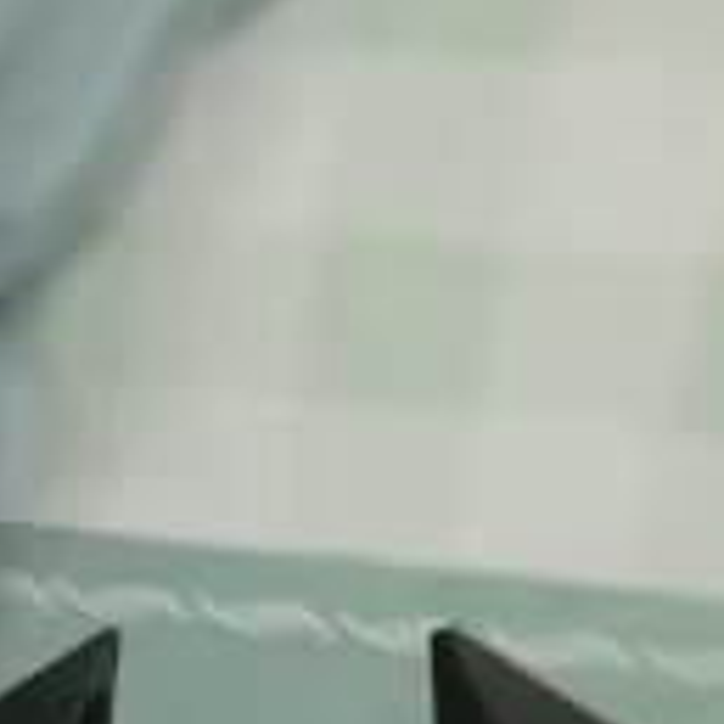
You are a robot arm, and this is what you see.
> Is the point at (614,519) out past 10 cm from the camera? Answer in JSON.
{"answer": true}
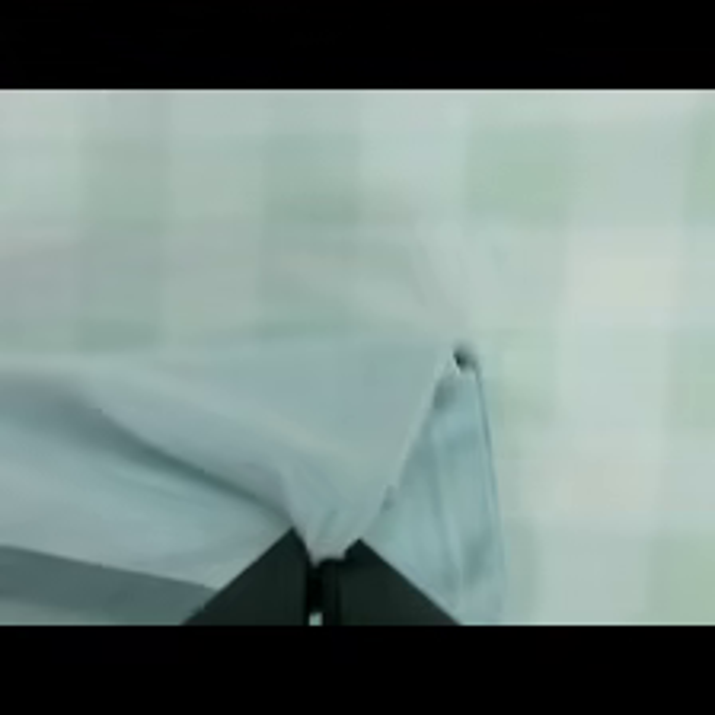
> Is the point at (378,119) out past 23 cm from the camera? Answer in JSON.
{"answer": true}
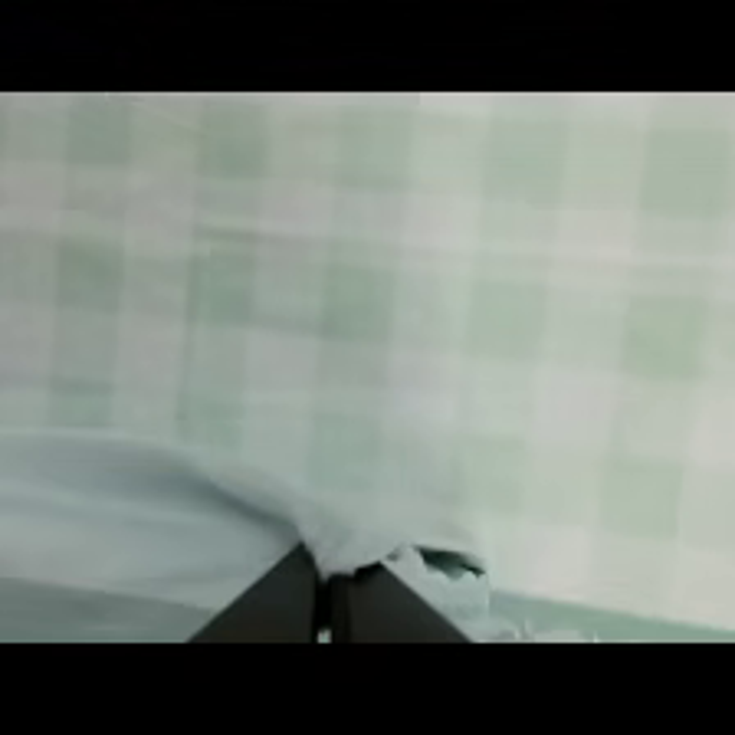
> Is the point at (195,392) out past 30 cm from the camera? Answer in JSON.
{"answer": true}
